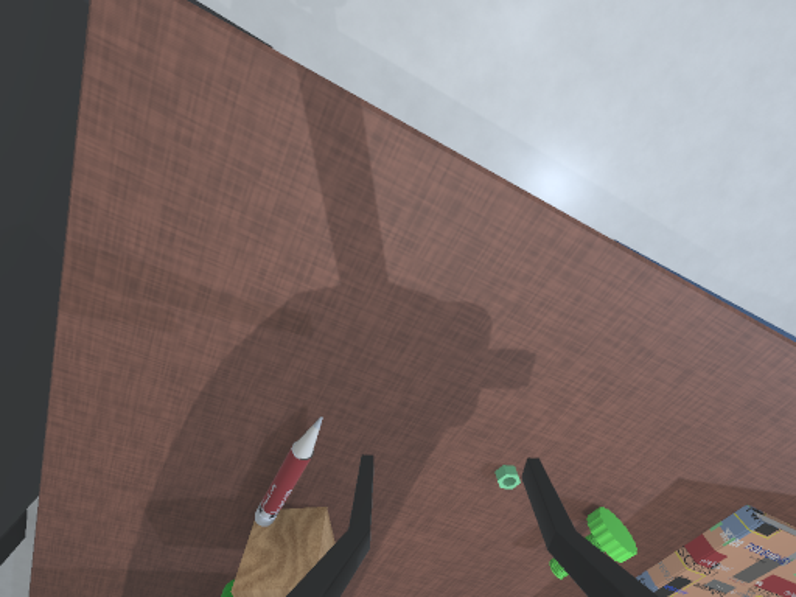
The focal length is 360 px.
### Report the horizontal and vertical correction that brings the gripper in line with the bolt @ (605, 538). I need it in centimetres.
right: 11.1, then down: 12.1

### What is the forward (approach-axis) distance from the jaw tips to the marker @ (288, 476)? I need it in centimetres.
4.8

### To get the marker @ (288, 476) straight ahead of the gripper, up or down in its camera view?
down

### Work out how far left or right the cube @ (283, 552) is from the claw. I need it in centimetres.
left: 8.6

